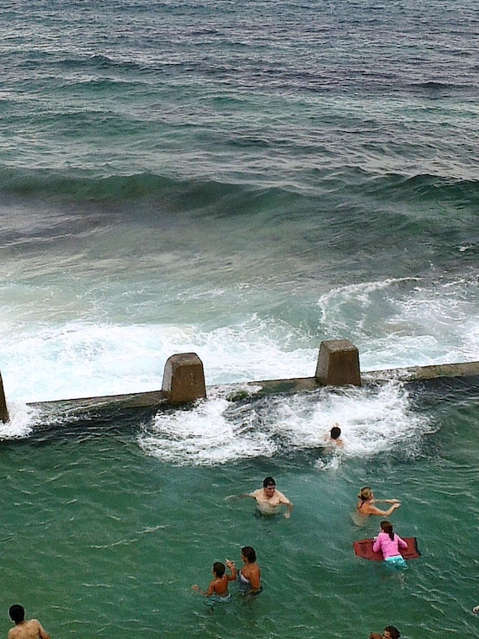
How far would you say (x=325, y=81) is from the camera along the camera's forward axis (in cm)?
5287

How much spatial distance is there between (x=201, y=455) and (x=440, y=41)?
57.2 m

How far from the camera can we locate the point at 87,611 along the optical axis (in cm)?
1257

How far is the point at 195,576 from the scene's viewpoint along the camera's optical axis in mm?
13296

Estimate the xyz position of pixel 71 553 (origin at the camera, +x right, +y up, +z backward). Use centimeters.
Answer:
(-254, -353, -1371)

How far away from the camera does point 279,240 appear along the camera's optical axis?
99.3 ft

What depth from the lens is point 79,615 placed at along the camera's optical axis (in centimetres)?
1250

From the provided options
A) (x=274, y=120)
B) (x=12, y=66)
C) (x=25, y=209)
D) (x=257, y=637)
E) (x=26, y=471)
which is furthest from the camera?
(x=12, y=66)

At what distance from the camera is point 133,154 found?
39101 millimetres

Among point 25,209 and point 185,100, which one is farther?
point 185,100

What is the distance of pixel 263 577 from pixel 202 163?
26735 mm

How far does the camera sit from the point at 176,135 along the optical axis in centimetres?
4221

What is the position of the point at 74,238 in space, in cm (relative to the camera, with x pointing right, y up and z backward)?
(-539, 264, -2965)

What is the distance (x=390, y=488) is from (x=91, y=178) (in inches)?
920

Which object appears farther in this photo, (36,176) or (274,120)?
(274,120)

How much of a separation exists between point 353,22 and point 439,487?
218 feet

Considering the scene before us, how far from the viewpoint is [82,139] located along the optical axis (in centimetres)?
4160

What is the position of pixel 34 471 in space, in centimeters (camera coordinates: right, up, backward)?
(-354, -261, -1564)

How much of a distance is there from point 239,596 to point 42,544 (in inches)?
126

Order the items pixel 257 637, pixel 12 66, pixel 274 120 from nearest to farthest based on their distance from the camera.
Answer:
pixel 257 637
pixel 274 120
pixel 12 66

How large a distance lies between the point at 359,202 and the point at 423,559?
71.1 ft

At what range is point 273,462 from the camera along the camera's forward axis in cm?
1609

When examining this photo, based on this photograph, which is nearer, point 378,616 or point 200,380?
point 378,616
